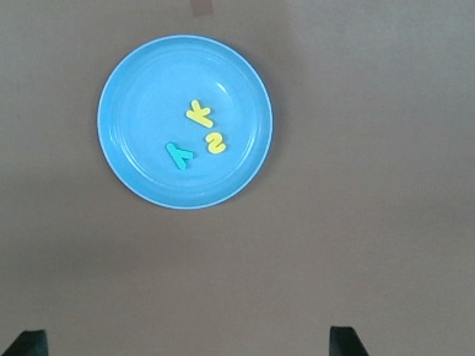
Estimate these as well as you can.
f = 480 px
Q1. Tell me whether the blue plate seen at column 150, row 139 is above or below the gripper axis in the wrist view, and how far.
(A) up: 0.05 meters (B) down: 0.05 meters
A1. A

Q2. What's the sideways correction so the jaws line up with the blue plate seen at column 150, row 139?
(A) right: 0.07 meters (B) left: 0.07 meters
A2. B

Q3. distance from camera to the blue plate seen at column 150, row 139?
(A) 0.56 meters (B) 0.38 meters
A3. A

